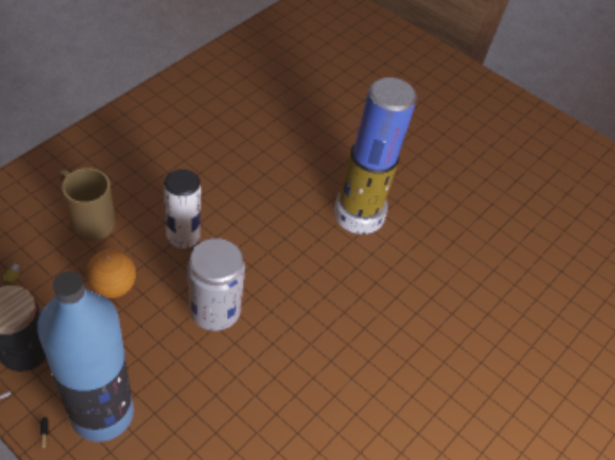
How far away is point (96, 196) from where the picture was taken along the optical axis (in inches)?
44.76

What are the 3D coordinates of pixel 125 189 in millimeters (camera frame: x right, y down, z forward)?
(-307, -68, 1191)

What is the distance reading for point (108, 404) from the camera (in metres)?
0.84

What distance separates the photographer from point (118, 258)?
3.358ft

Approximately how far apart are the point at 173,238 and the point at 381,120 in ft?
1.19

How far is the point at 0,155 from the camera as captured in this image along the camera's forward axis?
2.34 metres

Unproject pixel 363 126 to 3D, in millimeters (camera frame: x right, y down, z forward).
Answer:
(77, -146, 1041)

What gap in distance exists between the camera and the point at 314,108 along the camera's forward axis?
1.37m

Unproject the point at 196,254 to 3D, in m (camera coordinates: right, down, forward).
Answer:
(-0.152, 0.034, 0.964)

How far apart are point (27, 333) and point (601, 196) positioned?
991 mm

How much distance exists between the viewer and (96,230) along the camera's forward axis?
109.9 centimetres

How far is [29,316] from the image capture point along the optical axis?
2.909 feet

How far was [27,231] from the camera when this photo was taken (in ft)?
3.64

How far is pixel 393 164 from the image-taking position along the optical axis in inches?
43.26
